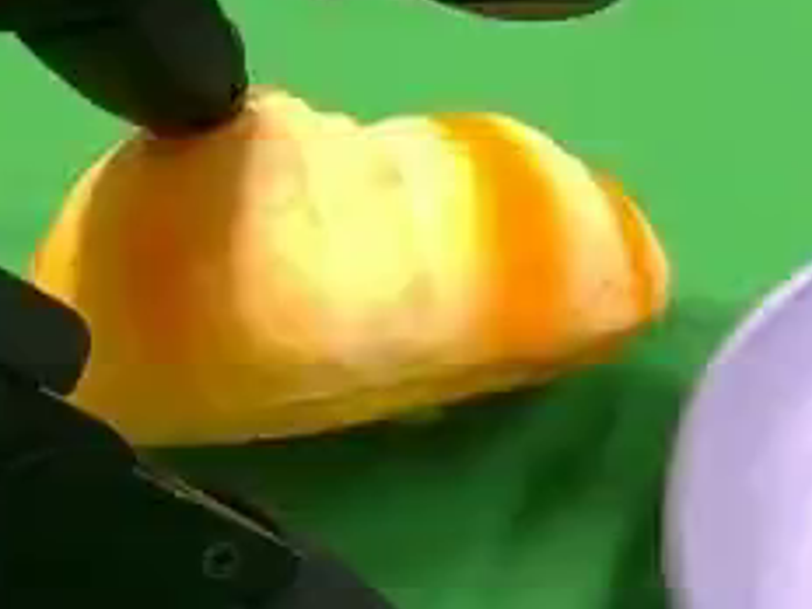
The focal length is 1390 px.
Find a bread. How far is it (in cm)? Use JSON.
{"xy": [292, 271], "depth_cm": 18.2}
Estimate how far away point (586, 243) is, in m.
0.21
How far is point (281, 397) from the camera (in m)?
0.18
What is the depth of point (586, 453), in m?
0.23
